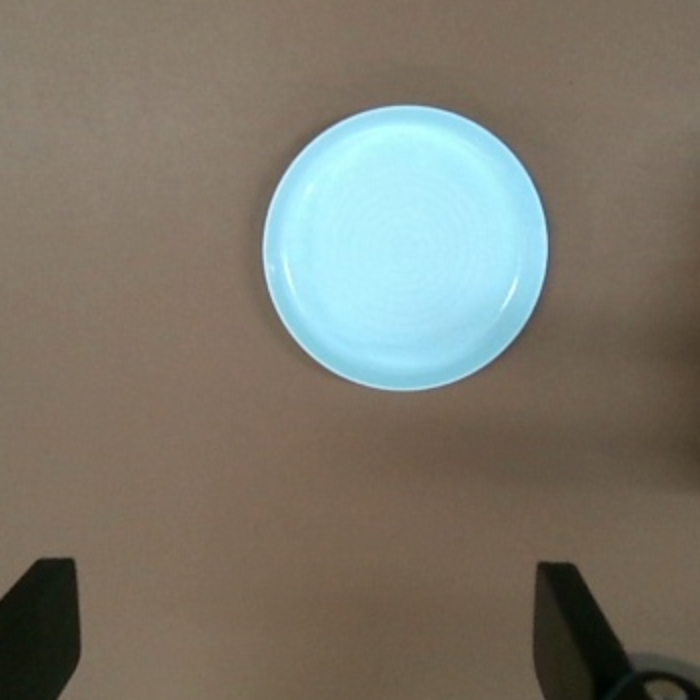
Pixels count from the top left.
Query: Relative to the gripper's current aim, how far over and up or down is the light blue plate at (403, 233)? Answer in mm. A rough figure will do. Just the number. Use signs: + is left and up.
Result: -42, +84
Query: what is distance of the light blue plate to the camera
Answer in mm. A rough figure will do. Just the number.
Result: 519
